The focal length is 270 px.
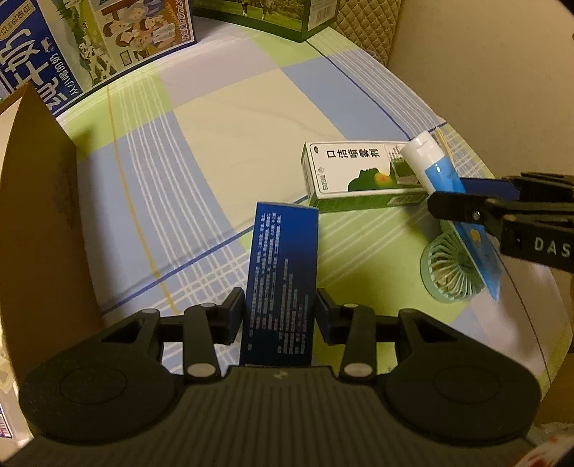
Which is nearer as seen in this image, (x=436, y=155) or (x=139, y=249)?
(x=436, y=155)

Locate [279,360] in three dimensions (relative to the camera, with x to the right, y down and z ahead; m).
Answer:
(-0.001, 0.068, 0.127)

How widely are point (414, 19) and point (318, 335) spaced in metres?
0.901

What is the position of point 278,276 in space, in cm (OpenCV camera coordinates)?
(-0.1, 2.6, 14.2)

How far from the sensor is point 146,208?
0.228 m

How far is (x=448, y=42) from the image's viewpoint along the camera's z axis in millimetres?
525

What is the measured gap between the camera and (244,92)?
287 mm

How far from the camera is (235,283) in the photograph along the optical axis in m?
0.210

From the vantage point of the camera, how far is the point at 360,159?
0.730 feet

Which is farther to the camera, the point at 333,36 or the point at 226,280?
the point at 333,36

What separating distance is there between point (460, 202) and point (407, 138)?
0.561 feet

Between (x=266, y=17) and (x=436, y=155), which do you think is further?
(x=266, y=17)

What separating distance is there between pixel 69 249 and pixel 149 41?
0.981 feet

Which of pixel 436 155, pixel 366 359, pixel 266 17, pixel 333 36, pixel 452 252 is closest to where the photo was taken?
pixel 366 359

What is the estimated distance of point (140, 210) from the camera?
22.7cm

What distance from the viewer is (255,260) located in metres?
0.145

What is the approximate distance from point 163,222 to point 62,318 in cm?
12.3

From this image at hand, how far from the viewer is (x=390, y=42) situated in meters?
0.640

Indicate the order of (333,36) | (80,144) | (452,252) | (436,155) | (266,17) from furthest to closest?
(333,36)
(266,17)
(80,144)
(452,252)
(436,155)

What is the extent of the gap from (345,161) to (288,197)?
0.198ft

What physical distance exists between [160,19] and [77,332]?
0.378 metres

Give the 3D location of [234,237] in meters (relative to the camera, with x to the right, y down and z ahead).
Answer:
(-0.040, 0.008, 0.224)

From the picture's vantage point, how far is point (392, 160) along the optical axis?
22.6 cm
